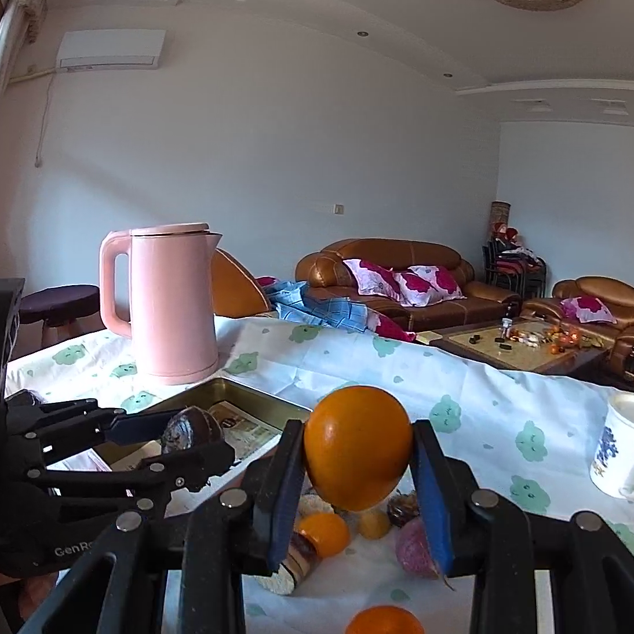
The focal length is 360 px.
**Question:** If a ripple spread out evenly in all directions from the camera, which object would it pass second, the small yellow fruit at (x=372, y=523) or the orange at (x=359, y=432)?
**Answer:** the small yellow fruit

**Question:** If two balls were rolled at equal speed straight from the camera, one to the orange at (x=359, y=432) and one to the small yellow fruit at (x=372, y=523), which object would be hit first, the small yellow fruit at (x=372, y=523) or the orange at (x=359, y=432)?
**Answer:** the orange

